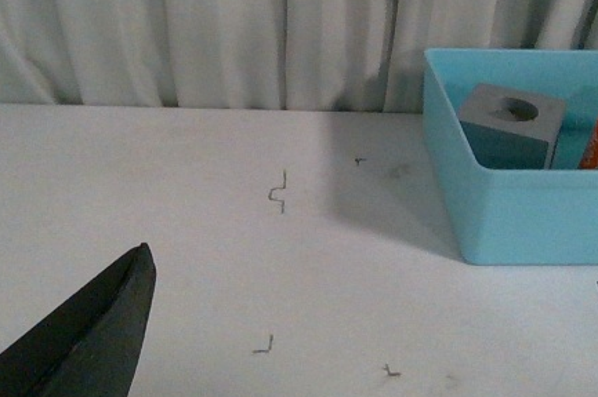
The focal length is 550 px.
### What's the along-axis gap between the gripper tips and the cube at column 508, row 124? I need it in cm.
I'd say 35.5cm.

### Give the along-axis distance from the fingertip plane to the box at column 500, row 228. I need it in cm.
Around 26.0cm to go.

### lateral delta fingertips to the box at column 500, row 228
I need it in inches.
Roughly 5.3in right.

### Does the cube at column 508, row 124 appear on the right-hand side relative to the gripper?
yep

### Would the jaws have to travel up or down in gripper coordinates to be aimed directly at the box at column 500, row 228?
You'd move down.

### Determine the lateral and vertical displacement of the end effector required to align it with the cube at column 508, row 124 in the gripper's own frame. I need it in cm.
You'd move 16.4cm right and 16.9cm down.

